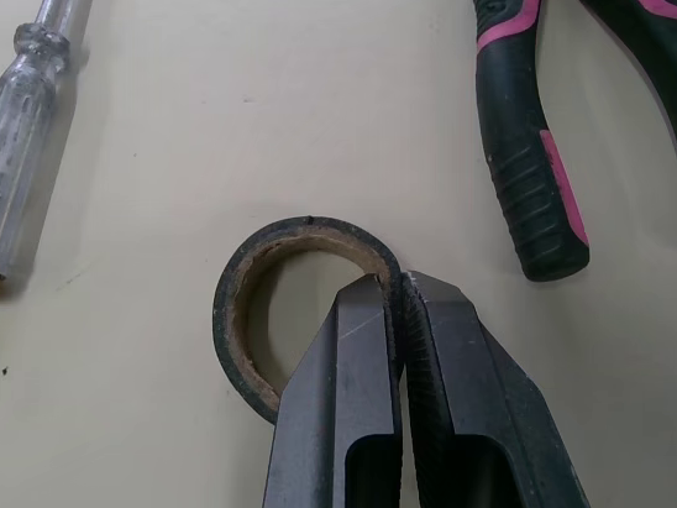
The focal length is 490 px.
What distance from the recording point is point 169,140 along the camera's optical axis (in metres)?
0.121

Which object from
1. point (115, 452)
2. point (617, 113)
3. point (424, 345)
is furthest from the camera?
point (617, 113)

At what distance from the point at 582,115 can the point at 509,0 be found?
3.3cm

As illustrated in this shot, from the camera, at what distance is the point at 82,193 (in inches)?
4.60

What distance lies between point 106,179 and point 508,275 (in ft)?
0.318

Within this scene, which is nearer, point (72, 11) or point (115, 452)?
point (115, 452)

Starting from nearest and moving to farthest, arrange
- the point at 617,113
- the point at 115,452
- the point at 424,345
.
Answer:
1. the point at 424,345
2. the point at 115,452
3. the point at 617,113

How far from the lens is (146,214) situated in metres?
0.114

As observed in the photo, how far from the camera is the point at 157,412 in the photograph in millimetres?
99

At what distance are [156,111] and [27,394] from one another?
0.072 meters

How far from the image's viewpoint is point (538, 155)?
103 mm

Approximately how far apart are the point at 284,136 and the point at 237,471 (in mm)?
76

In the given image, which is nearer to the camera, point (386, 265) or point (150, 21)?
point (386, 265)

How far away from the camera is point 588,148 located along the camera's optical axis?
116 mm

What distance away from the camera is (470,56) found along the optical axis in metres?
0.125

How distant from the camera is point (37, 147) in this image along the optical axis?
115 mm

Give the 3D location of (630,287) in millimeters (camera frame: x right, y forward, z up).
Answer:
(65, 105, -7)

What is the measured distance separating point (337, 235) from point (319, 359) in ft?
0.118

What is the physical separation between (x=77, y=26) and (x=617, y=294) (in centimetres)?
15.1

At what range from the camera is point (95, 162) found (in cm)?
11.9

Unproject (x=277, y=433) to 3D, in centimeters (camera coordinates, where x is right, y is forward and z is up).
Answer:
(-0.8, 6.1, -2.2)

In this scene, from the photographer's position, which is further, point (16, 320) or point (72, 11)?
point (72, 11)

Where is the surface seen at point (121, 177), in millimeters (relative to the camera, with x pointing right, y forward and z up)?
(-53, 118, 19)
